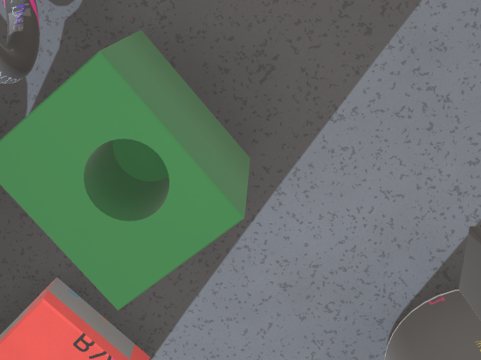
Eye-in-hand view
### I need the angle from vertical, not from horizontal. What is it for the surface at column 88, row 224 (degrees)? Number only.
90

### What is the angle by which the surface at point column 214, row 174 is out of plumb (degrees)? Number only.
0

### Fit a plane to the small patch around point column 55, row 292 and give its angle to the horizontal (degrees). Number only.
90

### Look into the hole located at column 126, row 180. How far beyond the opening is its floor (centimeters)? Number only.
3

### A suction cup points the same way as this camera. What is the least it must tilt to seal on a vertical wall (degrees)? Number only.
71

